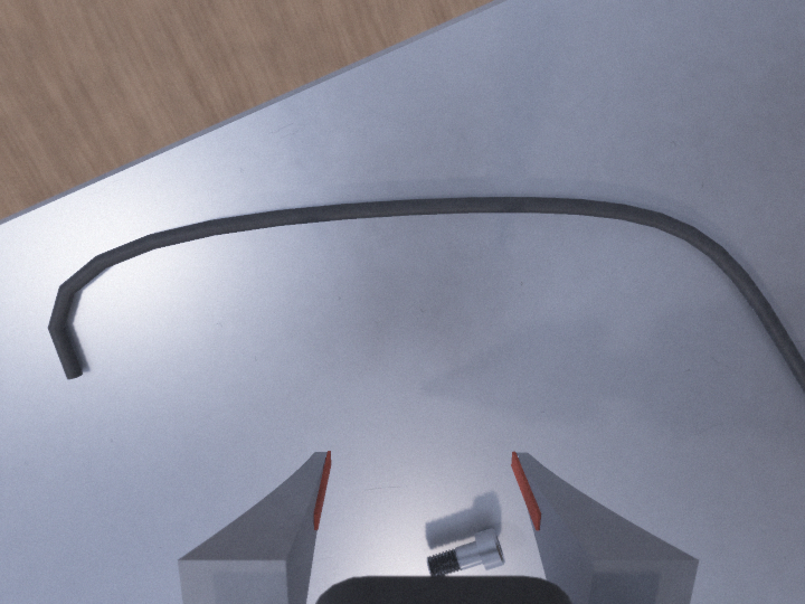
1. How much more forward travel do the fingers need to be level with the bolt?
The bolt is 1.3 inches ahead.
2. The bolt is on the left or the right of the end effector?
Looks like right.
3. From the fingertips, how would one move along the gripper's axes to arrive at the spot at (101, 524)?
Head 5.6 inches to the left, 2.5 inches down and 1.8 inches forward.
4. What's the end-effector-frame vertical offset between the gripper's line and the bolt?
A correction of 2.8 inches down.
